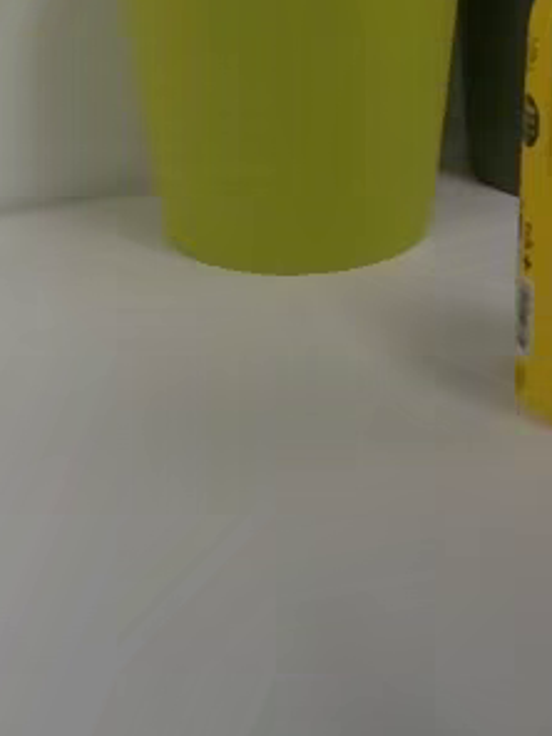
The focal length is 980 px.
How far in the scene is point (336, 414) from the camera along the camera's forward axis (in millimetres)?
394

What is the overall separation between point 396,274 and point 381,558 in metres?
0.221

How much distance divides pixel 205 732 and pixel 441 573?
0.088m

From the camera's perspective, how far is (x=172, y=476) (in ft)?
1.179

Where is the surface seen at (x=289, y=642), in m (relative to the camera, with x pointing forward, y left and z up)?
(0.285, -0.003, -0.074)

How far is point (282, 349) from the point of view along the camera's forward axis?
1.448 feet

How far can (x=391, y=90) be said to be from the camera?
18.56 inches

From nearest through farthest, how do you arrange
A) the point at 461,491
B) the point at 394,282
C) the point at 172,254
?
the point at 461,491 → the point at 394,282 → the point at 172,254

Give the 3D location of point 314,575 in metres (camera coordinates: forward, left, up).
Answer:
(0.309, -0.011, -0.061)

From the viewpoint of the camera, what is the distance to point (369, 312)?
47.0 centimetres

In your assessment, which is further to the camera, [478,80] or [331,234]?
[478,80]

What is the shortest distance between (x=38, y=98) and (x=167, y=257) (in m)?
0.144

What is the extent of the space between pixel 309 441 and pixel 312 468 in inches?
0.68

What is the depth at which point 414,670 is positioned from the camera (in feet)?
0.895

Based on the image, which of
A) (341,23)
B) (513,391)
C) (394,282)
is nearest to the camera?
(513,391)

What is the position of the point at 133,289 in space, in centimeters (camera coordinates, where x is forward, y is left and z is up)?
(50.3, 7.4, 4.1)

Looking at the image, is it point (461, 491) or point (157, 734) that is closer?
point (157, 734)

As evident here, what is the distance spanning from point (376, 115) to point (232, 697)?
0.984ft

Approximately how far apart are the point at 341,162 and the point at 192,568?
241 millimetres

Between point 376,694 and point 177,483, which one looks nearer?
point 376,694

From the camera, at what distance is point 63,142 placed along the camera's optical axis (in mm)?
603

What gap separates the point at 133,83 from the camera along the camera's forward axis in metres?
0.603

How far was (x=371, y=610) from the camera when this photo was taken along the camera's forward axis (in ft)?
0.966
